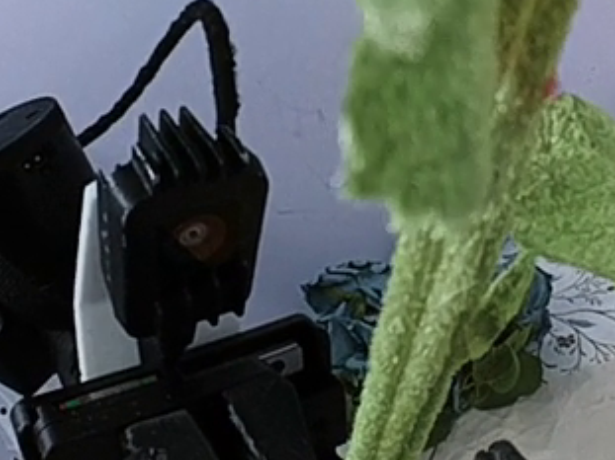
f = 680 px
[INFO] the spot at pixel [56, 245] observed depth: 227 mm
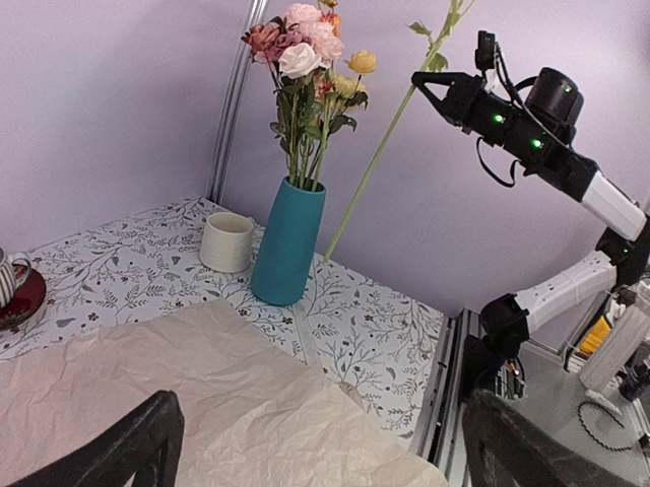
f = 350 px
[INFO] the spot at pixel [149, 119] observed depth: 646 mm
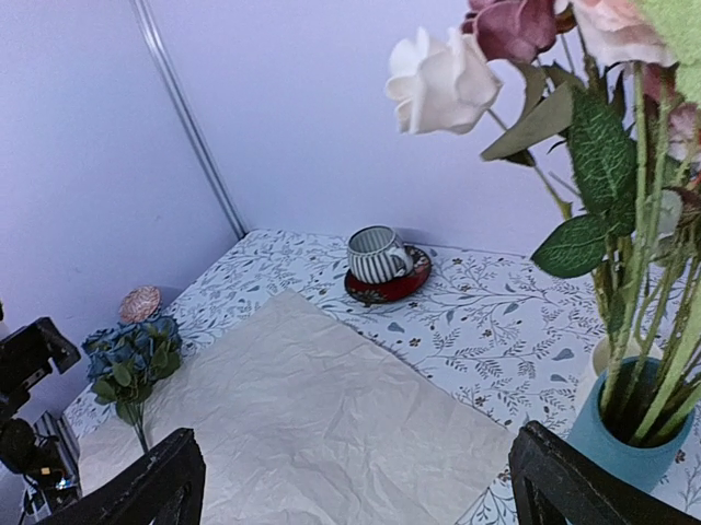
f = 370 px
[INFO] the spot at pixel [229, 94] observed depth: 751 mm
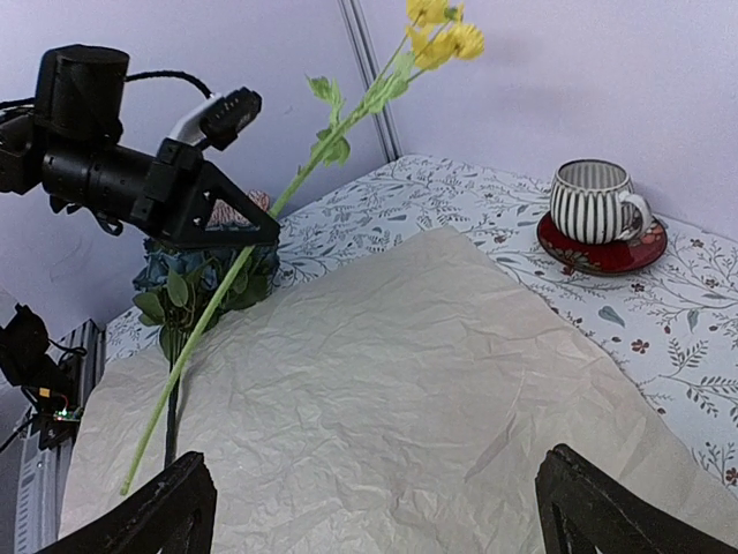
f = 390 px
[INFO] the spot at pixel [233, 458] observed depth: 305 mm
